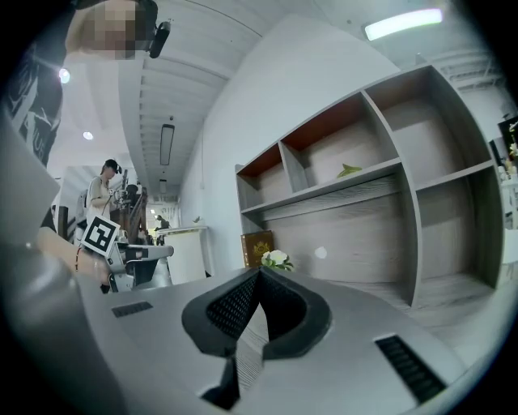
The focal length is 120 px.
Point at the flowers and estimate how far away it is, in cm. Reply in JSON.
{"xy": [275, 259], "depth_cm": 41.9}
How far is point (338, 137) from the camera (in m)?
0.364
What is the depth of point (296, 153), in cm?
46.4
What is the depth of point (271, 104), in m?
0.621
